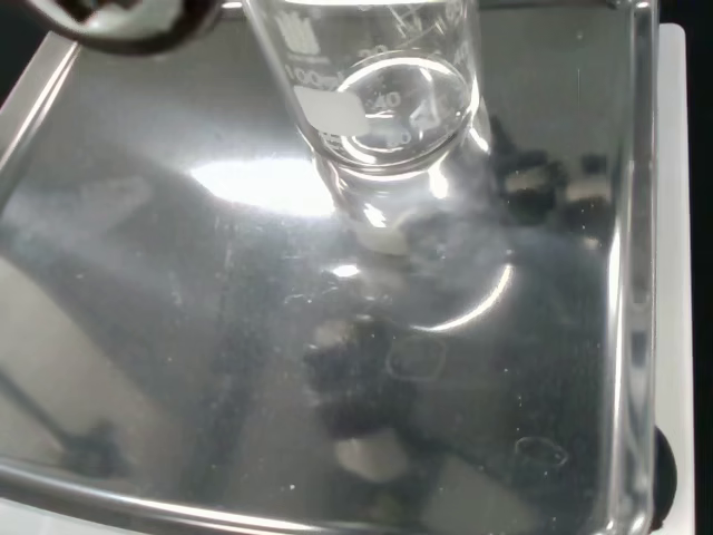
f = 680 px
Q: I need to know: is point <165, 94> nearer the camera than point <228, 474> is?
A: No
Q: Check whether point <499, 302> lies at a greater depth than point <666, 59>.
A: No
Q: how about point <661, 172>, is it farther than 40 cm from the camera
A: No
